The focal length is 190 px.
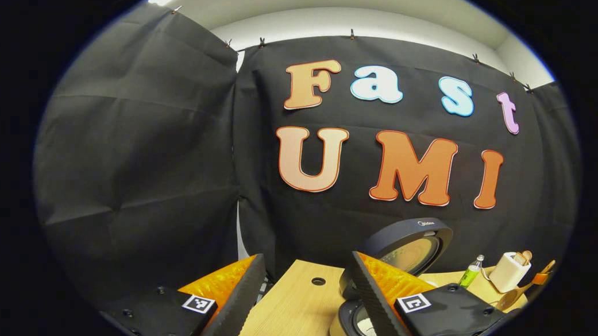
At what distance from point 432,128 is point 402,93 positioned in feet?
0.698

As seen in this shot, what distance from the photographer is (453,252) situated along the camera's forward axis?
0.512 m

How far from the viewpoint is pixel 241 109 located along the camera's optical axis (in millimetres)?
938

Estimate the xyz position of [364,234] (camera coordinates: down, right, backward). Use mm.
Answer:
(317, 279, -699)

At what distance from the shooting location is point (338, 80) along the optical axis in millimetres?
752

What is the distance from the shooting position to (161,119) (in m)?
0.512

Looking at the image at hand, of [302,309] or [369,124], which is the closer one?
[302,309]

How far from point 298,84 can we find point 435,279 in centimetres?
120.6

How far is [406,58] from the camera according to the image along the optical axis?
622mm

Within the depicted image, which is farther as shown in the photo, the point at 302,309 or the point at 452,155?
the point at 452,155

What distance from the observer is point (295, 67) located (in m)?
0.834

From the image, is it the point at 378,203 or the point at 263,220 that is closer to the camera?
the point at 378,203

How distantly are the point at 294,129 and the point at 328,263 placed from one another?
0.756 metres

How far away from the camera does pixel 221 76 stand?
82.3 centimetres

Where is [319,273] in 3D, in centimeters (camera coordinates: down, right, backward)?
(51.0, 8.5, -65.9)

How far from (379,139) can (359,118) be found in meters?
0.132

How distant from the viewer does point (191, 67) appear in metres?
0.610
